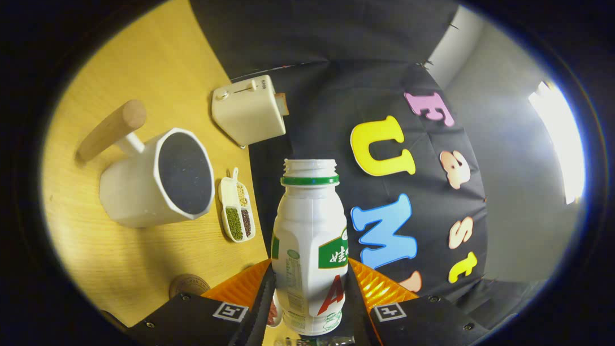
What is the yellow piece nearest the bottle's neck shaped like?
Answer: The letter U
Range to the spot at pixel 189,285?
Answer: About 15.5 centimeters.
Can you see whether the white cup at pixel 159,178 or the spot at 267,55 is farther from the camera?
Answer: The spot at 267,55.
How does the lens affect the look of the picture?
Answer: Strong fisheye distortion with dark edges
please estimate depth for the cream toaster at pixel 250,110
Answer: About 40.8 centimeters.
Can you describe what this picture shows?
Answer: A gripper is at a white bottle with a green ring at its neck, with a white pot-like container with a wooden handle, a small cream appliance and a divided dish on a wooden surface to the left, and colourful letters on a black surface to the right.
